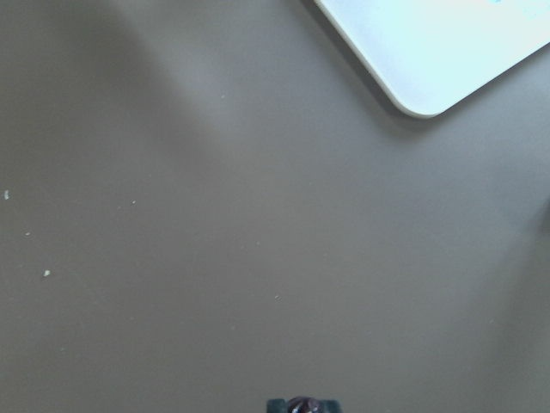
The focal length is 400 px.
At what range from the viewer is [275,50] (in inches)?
15.27

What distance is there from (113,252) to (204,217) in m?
0.075

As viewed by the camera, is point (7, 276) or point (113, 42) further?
point (113, 42)

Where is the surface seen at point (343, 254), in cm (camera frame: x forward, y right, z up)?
(33.9, 5.8, -3.8)

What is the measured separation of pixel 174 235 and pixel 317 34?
0.244m

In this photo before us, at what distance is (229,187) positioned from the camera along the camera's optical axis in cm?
34.1

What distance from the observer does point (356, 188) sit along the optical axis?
0.359 metres

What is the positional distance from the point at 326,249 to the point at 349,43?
20.8cm

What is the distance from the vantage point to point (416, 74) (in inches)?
15.90

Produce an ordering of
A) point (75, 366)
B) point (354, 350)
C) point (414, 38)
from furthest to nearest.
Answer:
1. point (414, 38)
2. point (354, 350)
3. point (75, 366)

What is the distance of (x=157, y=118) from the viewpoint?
0.349m

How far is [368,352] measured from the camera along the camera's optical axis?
0.319 meters

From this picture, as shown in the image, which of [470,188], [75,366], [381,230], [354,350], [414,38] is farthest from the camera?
[414,38]

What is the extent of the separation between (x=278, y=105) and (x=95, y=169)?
0.169m

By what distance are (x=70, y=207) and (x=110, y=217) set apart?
3.2cm

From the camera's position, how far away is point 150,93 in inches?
13.99

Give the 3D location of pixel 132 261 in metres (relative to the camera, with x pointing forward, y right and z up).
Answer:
(0.312, -0.111, -0.041)

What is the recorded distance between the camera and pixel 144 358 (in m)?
0.294

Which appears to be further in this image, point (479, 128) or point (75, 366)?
point (479, 128)

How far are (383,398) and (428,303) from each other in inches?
3.39

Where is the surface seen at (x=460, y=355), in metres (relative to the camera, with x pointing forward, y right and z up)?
(0.329, 0.152, -0.121)

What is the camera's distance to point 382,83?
0.385 metres
